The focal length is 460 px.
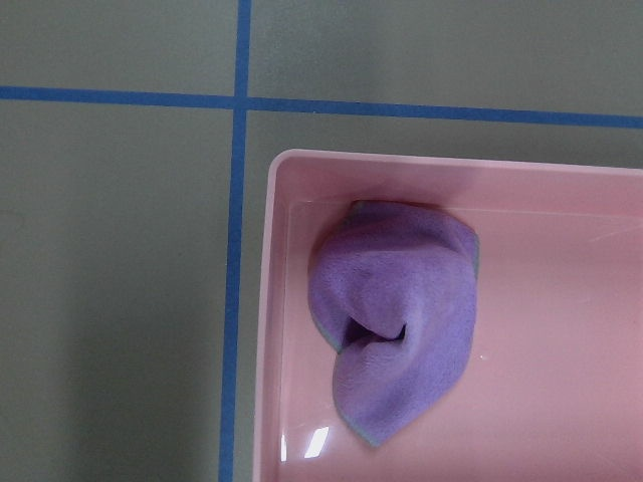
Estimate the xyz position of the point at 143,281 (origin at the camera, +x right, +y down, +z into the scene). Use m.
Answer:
(-0.133, 0.031, 0.345)

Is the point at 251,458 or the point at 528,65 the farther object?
the point at 528,65

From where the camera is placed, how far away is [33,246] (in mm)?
342

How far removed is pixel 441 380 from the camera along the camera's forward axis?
0.33m

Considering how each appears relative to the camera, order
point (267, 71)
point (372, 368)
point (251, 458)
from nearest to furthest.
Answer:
point (372, 368) → point (251, 458) → point (267, 71)

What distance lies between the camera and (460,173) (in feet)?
0.90

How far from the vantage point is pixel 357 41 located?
0.37 m

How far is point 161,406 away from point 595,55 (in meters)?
0.44

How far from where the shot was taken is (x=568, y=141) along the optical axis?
1.230ft

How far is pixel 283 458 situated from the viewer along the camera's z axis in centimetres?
33.8

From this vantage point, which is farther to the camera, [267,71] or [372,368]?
[267,71]

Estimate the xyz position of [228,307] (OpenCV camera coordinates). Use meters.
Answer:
(-0.070, 0.051, 0.347)

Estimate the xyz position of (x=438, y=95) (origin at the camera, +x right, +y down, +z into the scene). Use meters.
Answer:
(0.092, -0.115, 0.371)

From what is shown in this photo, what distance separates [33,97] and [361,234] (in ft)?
0.88

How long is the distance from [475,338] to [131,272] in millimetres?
264

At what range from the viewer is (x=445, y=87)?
371mm

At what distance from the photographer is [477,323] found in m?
0.35

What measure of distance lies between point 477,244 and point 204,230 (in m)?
0.21

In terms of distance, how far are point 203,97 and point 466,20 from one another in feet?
0.72

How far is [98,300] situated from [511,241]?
316 mm

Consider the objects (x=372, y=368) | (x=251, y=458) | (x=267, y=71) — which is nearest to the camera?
(x=372, y=368)

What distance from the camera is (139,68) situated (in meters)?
0.36

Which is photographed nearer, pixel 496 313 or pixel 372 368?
pixel 372 368
